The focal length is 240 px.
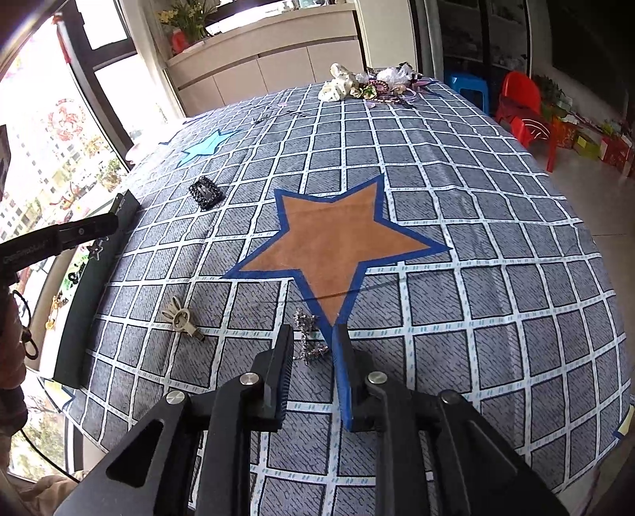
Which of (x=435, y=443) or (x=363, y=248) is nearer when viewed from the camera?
(x=435, y=443)

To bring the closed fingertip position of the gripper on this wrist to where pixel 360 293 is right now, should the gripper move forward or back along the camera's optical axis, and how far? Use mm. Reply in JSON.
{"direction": "forward", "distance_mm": 21}

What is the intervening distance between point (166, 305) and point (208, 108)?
1550 millimetres

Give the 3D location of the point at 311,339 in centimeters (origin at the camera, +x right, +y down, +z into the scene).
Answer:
(0.0, 4.0, 14.0)

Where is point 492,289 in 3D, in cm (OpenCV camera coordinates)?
(11.9, 1.2, 12.7)

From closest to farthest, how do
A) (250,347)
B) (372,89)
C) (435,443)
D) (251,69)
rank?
(435,443) < (250,347) < (372,89) < (251,69)

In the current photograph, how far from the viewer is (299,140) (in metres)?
0.283

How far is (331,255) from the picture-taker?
0.560 ft

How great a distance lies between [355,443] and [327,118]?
384mm

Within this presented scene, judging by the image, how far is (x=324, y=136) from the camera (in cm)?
27.6

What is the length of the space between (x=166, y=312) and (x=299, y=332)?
0.376 feet

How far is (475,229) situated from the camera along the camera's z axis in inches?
6.14

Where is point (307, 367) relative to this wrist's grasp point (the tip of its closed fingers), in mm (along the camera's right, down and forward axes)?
(-3, 18, 1)

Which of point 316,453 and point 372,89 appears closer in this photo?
point 316,453

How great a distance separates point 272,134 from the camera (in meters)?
0.314

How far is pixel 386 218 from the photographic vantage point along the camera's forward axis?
0.588 feet

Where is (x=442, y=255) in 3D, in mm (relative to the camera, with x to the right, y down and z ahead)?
(90, -11, 150)

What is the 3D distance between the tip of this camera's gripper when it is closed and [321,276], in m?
0.047

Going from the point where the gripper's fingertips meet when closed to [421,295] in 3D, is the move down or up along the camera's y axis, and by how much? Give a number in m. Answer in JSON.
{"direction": "up", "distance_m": 0.021}

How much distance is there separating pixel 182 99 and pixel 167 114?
13.2 centimetres

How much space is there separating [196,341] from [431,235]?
0.611 ft

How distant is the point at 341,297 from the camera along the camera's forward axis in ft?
0.494

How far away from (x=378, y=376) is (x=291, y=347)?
0.139ft

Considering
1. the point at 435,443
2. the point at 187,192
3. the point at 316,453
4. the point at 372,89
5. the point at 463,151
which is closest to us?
the point at 435,443

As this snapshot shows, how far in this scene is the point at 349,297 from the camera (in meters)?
0.150

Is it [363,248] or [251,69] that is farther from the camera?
[251,69]

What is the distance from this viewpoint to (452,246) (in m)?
0.152
